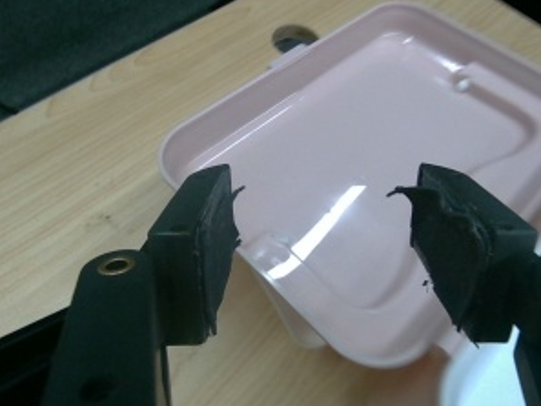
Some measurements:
Which one is more distant from the lens: the spot at (x=370, y=359) or the spot at (x=283, y=295)? Format: JSON
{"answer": "spot at (x=283, y=295)"}
How much distance separates the camera from the spot at (x=512, y=164) (mm)? Format: JSON
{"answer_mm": 221}
How far off is the spot at (x=42, y=55) from whoever took this picture (mm)? Format: JSON
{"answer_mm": 1279}
Give me the depth of the spot at (x=257, y=223). Report lengths in mm. Format: JSON
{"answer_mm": 210}
Can you see whether the spot at (x=405, y=253) or the spot at (x=530, y=81) is farther from the camera? Format: JSON
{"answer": "spot at (x=530, y=81)"}
Calculate the distance from the spot at (x=42, y=55) to the spot at (x=370, y=359). Report lengths in mm. Format: JSON
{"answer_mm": 1449}
